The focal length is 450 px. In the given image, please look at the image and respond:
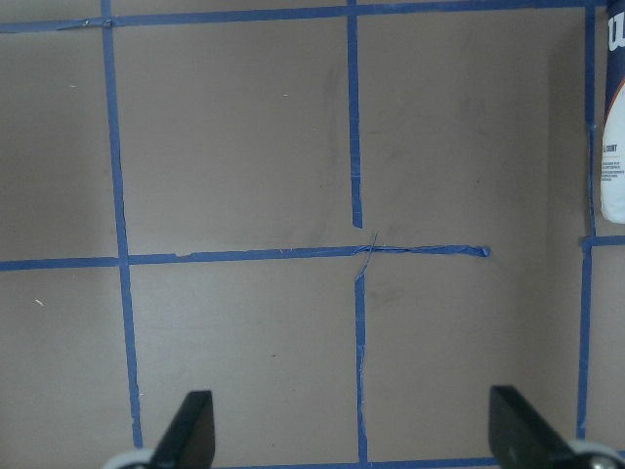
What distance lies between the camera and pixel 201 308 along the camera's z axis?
1.556 ft

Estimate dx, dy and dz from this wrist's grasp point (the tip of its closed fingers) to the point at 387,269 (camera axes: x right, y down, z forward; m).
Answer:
(0.064, -0.023, 0.310)

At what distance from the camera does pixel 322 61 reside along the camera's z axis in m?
0.45

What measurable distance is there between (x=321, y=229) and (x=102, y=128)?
0.798 ft

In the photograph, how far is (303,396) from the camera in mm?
484

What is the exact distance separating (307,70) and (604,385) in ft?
1.49

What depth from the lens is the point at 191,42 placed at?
0.45 m

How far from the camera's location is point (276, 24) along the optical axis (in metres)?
0.45

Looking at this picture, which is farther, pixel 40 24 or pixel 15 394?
pixel 15 394

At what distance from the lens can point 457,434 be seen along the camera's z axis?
489mm

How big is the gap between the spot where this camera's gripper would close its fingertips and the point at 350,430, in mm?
362

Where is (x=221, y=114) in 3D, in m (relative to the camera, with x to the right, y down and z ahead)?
(-0.092, -0.121, 0.454)

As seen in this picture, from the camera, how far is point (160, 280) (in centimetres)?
47.1

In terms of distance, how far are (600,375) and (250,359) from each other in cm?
37.3

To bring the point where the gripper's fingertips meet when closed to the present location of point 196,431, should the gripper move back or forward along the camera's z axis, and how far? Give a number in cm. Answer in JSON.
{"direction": "back", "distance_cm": 3.5}

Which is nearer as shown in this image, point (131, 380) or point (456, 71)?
point (456, 71)

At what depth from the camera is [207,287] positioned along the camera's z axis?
0.47m

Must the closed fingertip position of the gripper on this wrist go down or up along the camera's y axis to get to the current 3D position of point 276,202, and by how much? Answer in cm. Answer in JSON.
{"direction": "up", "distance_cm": 9.2}

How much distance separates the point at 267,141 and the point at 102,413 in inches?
13.39

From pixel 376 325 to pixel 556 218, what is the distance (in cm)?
21.5

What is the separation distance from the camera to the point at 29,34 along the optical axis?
0.45m

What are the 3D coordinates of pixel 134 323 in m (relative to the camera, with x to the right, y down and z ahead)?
(-0.188, 0.092, 0.476)

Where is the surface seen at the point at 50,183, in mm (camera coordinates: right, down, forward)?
(-268, -54, 460)

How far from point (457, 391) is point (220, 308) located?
0.27 meters

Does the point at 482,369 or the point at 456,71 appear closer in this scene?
the point at 456,71
